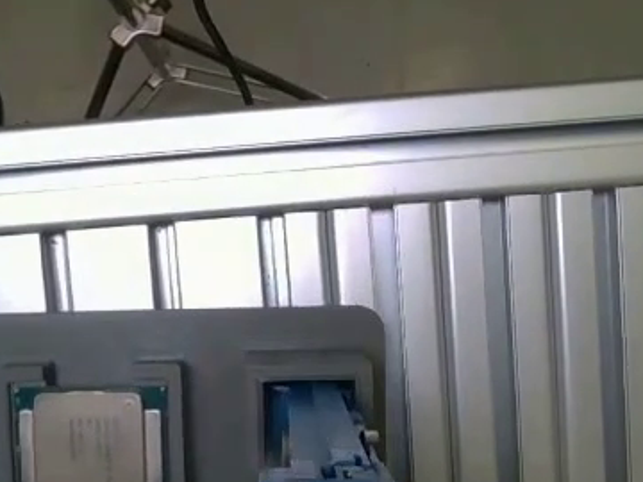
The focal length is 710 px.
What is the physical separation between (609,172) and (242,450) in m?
0.16

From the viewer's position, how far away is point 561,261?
0.859 feet

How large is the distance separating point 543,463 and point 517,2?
37.33 inches

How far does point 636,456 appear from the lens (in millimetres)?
259

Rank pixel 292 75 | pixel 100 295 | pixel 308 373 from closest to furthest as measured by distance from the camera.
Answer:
pixel 308 373, pixel 100 295, pixel 292 75

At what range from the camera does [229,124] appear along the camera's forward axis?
25.5 cm

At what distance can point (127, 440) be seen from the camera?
225 millimetres

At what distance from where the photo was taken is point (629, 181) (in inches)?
10.46

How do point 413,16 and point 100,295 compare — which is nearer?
point 100,295

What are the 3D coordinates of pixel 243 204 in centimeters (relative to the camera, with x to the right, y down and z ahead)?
(-2.8, -1.3, 25.2)

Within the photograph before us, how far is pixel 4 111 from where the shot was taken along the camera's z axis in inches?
40.08

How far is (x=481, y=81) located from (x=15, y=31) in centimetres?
67.8

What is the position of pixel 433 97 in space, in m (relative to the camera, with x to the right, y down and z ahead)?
(0.039, -0.050, 0.260)

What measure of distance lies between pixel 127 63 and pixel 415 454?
2.742 feet

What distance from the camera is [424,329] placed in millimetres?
256

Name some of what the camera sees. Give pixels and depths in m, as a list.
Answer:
- fixture (109, 354): 0.237 m
- square silver chip (91, 454): 0.224 m

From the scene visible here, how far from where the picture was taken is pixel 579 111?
263mm

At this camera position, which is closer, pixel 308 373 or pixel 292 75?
pixel 308 373
